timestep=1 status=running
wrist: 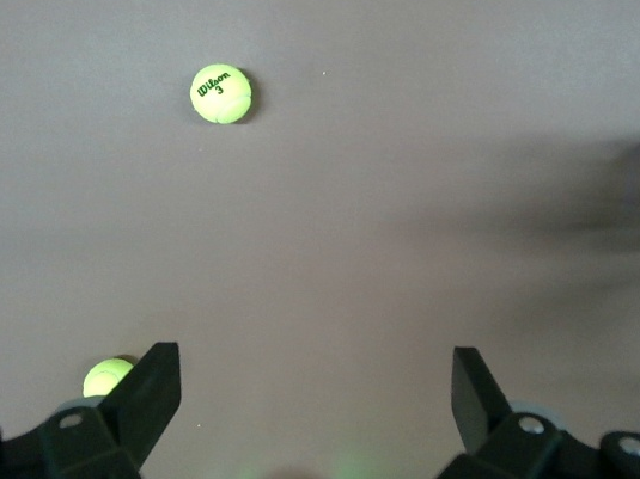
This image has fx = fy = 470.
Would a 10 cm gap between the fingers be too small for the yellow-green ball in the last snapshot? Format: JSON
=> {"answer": false}
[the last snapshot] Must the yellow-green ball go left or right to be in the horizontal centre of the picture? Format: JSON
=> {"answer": "right"}
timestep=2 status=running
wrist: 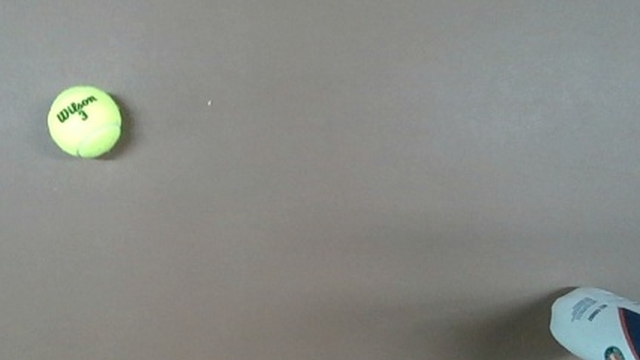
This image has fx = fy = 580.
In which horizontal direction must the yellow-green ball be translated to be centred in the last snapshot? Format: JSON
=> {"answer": "right"}
